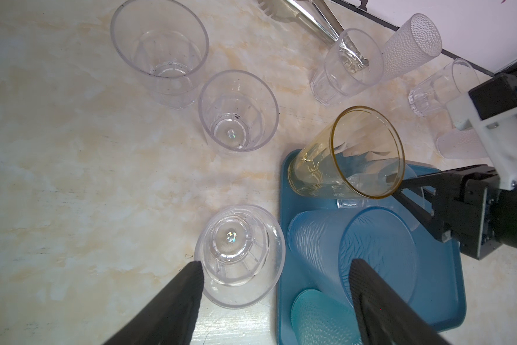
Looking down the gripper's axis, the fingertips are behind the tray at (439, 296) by 15.3 cm.
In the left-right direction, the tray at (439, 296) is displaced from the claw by 30.0 cm to the right.
